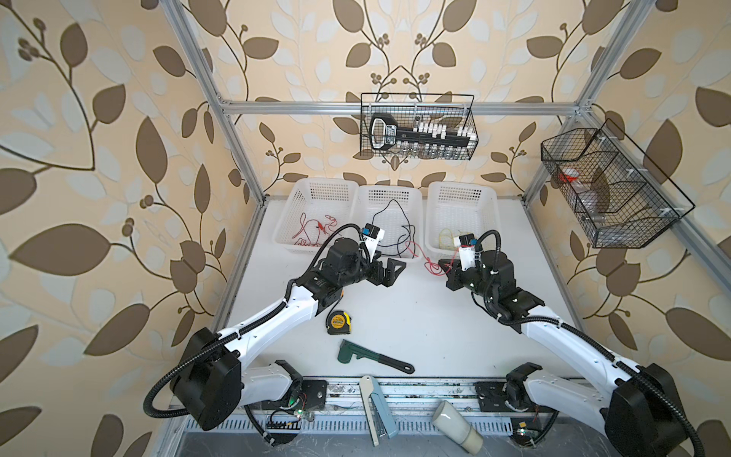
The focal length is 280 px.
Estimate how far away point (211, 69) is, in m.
0.862
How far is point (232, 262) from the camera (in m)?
1.076
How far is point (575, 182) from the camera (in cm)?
83.0
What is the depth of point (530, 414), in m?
0.736
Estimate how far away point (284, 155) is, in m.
1.101
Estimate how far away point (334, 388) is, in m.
0.770
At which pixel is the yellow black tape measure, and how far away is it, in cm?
(340, 322), 85.2 cm
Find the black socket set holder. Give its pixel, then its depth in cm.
(385, 132), 85.3 cm
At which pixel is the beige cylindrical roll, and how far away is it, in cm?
(445, 417), 67.1 cm
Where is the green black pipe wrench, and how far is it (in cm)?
(348, 350), 81.8 cm
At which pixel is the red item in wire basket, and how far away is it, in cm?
(568, 175), 81.8 cm
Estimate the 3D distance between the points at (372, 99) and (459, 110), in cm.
28.7
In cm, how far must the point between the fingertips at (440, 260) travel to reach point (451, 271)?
10.7
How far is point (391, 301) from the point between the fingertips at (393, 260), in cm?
21.7
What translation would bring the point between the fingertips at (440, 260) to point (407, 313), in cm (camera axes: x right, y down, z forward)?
-8.7, 18.4, 9.0
